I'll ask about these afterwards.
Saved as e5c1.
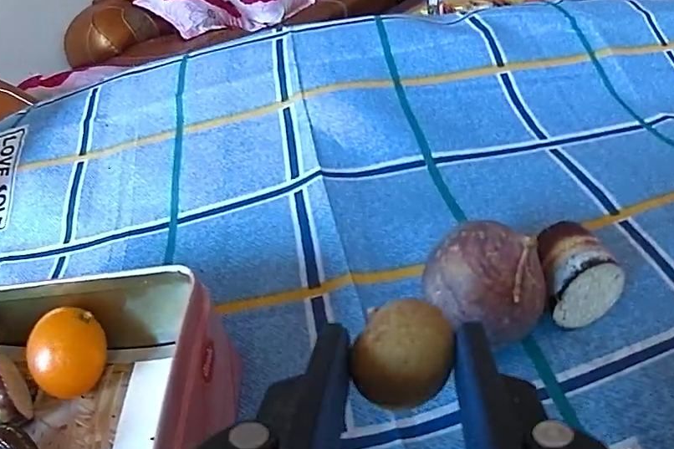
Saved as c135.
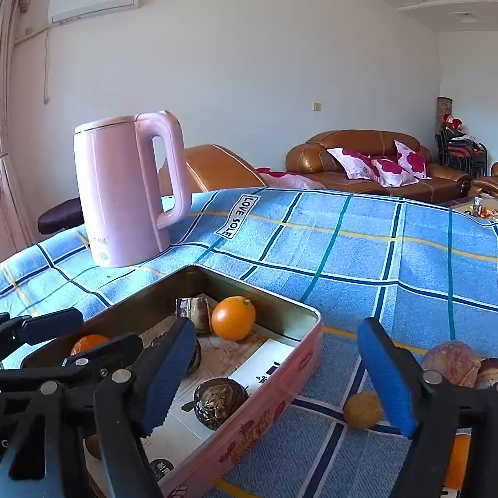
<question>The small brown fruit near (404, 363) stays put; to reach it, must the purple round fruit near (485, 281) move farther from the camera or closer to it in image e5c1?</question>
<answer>Closer</answer>
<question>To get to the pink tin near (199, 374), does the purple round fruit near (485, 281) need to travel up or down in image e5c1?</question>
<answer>Down</answer>
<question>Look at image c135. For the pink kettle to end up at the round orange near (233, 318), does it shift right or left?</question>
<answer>Right</answer>
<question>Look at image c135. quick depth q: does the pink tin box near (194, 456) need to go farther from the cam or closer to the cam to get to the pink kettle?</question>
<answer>Farther</answer>
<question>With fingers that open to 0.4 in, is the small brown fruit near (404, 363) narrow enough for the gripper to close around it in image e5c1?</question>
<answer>Nope</answer>
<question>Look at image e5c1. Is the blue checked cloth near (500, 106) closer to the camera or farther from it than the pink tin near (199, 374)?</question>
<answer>Farther</answer>
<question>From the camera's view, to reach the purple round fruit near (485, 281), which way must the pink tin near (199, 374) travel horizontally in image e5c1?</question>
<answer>Right</answer>
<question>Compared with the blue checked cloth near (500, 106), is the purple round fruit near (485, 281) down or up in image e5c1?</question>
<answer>Down</answer>
